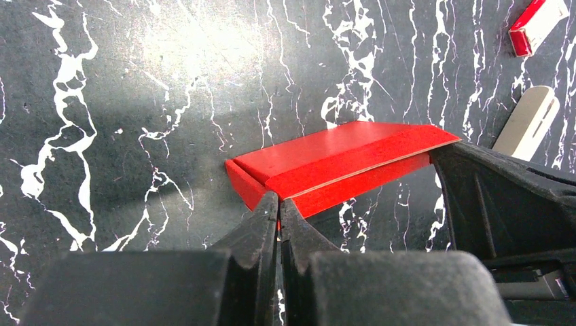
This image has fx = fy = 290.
The estimated depth of the surface at (474, 221) from the camera is 7 in.
The distance separating the surface at (18, 269) and the surface at (474, 221) is roughly 11 in.
The image puts the surface at (94, 240) at a depth of 8 in.
